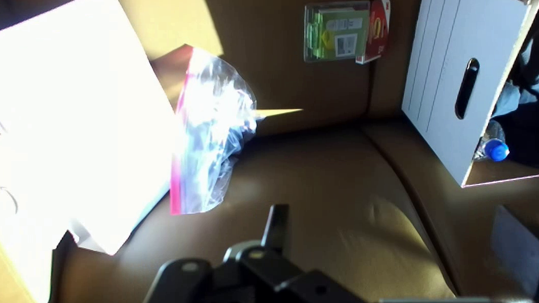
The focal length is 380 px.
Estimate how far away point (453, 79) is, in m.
0.63
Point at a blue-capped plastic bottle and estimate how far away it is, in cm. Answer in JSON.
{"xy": [491, 148], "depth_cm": 60.1}
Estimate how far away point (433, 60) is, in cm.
67.6
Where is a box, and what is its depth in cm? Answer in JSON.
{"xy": [473, 28], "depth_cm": 55.8}
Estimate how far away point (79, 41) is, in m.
0.47
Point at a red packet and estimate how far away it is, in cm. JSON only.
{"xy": [377, 27], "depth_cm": 69.5}
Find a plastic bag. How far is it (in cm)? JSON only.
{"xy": [216, 105], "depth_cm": 63.2}
